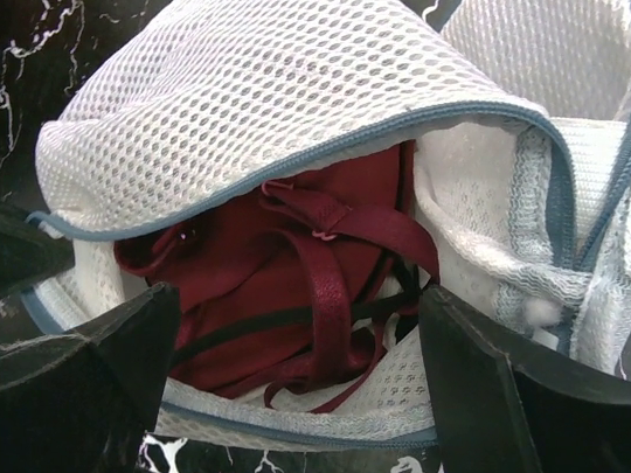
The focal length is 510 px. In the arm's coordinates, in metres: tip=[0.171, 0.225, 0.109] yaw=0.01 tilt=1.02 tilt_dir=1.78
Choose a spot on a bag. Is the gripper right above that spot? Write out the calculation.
Bag: at (285, 74)
Spot straight below the gripper: (304, 296)
Gap right in the picture ≈ 0.005 m (as if seen from straight overhead; perspective puts the point's pixel left of the landing spot)
Gap up in the picture ≈ 0.058 m
Picture right, in the arm's axes = (cos(yaw), sin(yaw)) = (cos(0.01), sin(0.01)) = (1.000, 0.010)
Picture up, in the arm's axes = (-sin(yaw), cos(yaw)) = (-0.010, 1.000)
Move = gap right × picture right + gap up × picture up = 0.005 × (1.000, 0.010) + 0.058 × (-0.010, 1.000) = (0.004, 0.058) m
Target = tip + move = (0.171, 0.225) + (0.004, 0.058) = (0.175, 0.283) m
Distance to move = √(0.004² + 0.058²) = 0.058 m
Lined up (within 0.02 m)? 0.058 ≥ 0.02, so no
